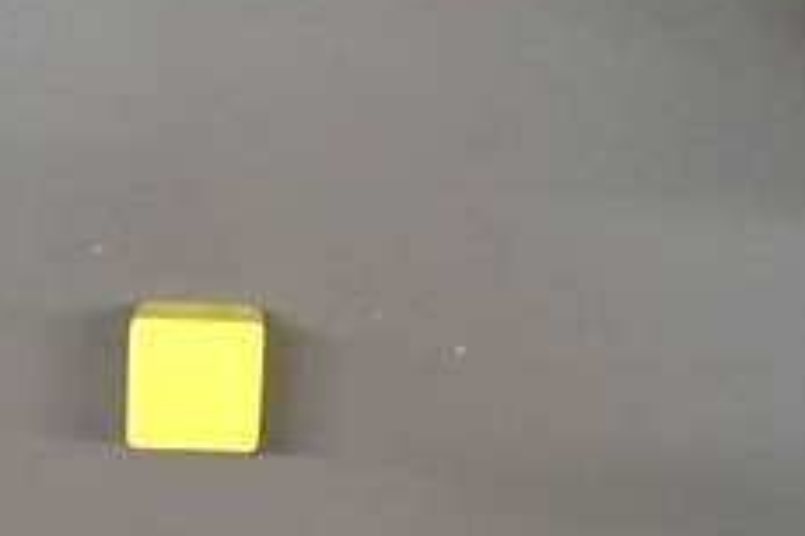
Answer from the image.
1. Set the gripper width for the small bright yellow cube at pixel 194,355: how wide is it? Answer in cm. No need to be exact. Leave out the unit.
5
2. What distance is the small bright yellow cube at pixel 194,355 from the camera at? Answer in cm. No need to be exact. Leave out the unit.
50
